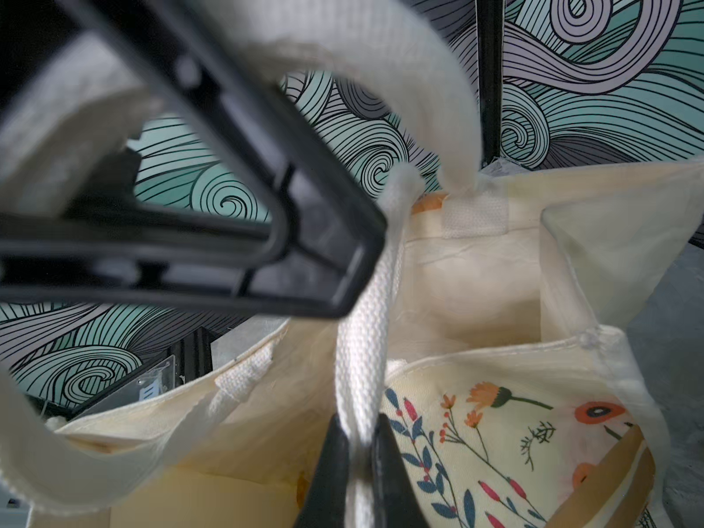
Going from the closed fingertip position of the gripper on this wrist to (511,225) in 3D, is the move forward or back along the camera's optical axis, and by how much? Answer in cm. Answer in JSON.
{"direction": "forward", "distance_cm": 7.7}

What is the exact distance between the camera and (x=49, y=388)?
55.3 cm

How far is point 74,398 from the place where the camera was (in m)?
0.586

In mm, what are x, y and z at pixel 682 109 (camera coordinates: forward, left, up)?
(364, -421, 185)

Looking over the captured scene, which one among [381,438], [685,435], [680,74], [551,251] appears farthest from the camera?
[680,74]

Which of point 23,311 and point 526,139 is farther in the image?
point 526,139

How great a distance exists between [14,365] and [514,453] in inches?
29.09

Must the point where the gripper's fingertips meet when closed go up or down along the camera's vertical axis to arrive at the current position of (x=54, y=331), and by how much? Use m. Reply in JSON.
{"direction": "down", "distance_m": 0.056}

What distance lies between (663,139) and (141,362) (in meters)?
0.945

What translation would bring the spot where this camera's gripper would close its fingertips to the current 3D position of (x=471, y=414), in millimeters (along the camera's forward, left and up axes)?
(65, -64, -27)

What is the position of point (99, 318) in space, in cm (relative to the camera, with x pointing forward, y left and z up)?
(52.6, 43.9, -8.9)

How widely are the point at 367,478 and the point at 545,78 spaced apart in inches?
25.25

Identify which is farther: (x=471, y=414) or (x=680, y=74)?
(x=680, y=74)

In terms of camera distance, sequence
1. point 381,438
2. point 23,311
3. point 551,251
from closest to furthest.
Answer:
point 381,438, point 551,251, point 23,311

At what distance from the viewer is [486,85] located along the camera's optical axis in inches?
22.89

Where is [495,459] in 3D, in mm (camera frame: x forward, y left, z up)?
(155, -75, -96)

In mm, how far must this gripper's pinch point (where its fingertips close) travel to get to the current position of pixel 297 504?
302

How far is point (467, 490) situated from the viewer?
6.15 inches

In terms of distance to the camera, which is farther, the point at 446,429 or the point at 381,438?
the point at 446,429

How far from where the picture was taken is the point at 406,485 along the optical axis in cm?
6.2

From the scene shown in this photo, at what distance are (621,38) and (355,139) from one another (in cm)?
39.2

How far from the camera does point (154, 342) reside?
0.598 meters

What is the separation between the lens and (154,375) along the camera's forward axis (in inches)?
22.78

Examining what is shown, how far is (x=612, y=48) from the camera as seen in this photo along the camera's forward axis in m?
0.396

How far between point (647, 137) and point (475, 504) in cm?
52.7

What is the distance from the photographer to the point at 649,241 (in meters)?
0.155

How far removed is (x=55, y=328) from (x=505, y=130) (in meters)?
0.912
